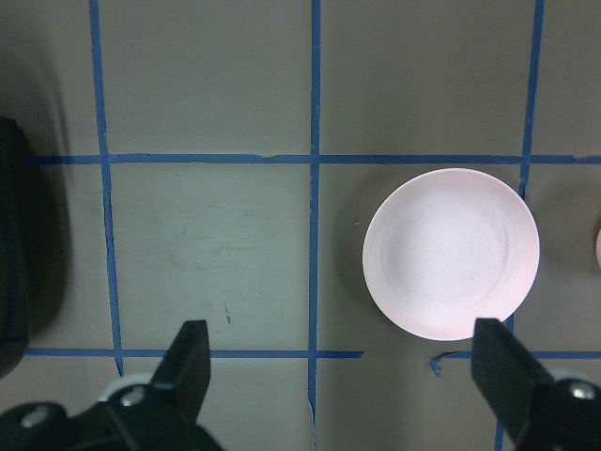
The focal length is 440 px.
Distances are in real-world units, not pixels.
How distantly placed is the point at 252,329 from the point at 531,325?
0.337 meters

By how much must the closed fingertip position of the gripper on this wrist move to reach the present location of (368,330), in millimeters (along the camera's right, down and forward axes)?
(61, 90, 371)

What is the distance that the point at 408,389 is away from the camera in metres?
0.543

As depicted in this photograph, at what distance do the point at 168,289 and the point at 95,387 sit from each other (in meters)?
0.160

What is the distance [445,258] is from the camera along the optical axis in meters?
0.511

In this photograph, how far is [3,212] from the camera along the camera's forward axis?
1.446 feet

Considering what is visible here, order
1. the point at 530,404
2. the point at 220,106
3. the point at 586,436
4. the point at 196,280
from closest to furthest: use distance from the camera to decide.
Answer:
the point at 586,436 < the point at 530,404 < the point at 220,106 < the point at 196,280

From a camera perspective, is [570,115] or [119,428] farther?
[570,115]

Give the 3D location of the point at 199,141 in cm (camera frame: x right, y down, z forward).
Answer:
(-12.1, -9.2, 49.2)

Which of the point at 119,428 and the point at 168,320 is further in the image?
the point at 168,320

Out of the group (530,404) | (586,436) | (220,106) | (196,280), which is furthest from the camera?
(196,280)

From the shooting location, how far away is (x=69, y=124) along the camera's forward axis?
19.20 inches

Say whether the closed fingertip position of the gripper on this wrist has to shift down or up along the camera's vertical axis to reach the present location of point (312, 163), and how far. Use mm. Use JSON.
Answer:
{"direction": "up", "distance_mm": 107}

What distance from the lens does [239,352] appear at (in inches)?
21.05

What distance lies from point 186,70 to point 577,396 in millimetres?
474

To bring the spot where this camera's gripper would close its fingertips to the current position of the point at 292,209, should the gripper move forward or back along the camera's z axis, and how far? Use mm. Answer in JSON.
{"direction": "forward", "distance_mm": 346}

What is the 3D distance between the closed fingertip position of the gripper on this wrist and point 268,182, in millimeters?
355

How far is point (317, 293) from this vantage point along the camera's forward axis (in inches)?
20.55

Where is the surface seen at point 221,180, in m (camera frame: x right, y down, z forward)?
(-0.099, -0.049, 0.499)

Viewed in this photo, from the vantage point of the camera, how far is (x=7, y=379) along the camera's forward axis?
0.540m

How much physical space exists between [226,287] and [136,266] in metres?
0.108

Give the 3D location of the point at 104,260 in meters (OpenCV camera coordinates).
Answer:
(-0.238, 0.043, 0.514)

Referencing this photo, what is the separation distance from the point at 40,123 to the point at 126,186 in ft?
0.376

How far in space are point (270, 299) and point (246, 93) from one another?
237 mm

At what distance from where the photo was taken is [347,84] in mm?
482

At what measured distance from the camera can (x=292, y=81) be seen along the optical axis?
1.577ft

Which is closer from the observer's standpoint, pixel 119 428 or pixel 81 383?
pixel 119 428
